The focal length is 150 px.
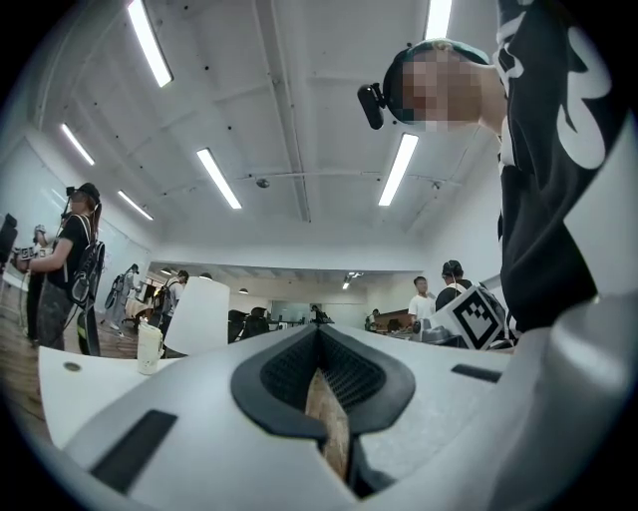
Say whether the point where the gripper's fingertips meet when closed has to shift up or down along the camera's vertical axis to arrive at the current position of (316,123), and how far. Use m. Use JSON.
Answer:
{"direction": "up", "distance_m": 1.875}

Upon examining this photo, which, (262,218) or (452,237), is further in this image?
(262,218)

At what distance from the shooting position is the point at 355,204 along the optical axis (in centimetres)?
305.6

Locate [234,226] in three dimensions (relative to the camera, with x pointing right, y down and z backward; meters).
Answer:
(-2.230, -0.758, -3.664)

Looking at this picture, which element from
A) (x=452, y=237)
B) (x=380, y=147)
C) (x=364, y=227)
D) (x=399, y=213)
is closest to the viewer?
(x=380, y=147)

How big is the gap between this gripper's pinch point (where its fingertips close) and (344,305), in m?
5.136

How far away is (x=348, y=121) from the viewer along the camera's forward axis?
1.634 m

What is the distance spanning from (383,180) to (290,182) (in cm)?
173.6

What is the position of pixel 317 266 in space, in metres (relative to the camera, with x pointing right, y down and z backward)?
(-0.024, 0.267, -3.190)

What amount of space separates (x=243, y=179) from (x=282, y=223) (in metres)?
1.638

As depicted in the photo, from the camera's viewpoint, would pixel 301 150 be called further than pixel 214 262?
No

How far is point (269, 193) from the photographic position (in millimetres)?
3006

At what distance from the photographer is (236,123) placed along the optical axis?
65.39 inches

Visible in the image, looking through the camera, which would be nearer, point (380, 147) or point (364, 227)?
point (380, 147)

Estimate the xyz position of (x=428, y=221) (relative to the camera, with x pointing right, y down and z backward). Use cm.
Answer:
(249.0, -76.2, -293.6)

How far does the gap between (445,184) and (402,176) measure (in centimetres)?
121.5

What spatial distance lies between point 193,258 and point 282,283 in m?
2.952

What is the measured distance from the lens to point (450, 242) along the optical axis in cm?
228.3

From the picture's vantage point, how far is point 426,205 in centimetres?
246.8

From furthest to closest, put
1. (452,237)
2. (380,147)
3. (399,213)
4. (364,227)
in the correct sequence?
1. (364,227)
2. (399,213)
3. (452,237)
4. (380,147)

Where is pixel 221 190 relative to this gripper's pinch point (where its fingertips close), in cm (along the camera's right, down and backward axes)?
(-150.4, -105.1, -187.7)

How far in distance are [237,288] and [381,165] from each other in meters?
5.930

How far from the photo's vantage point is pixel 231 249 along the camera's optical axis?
3443 mm

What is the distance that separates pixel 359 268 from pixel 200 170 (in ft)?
12.799

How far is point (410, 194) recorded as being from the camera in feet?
8.329

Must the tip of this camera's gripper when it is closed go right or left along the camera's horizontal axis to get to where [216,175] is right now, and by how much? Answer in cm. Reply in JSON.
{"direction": "left", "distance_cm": 143.1}

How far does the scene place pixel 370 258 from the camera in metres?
3.156
